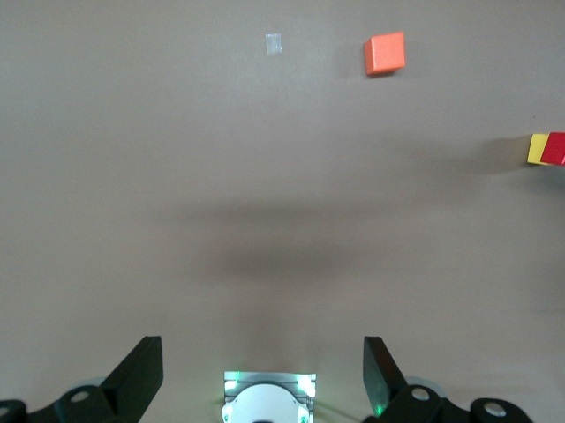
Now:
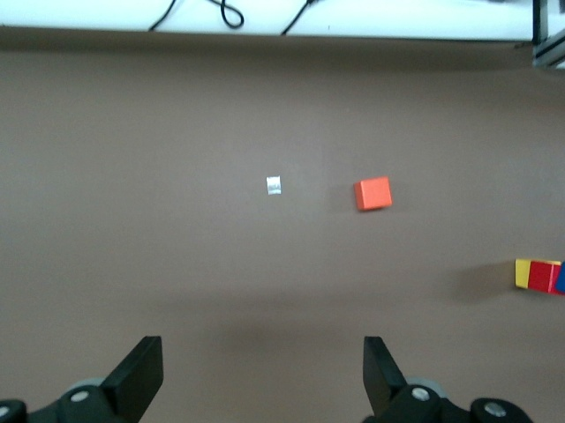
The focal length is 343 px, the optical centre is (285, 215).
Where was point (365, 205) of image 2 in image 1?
[376, 68]
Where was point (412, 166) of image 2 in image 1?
[433, 22]
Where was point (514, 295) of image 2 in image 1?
[526, 172]
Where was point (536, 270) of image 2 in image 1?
[553, 143]
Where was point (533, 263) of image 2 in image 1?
[552, 134]
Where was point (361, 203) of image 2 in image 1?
[371, 65]
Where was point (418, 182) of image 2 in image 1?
[438, 42]
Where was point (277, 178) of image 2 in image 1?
[278, 36]
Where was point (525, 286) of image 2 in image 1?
[538, 162]
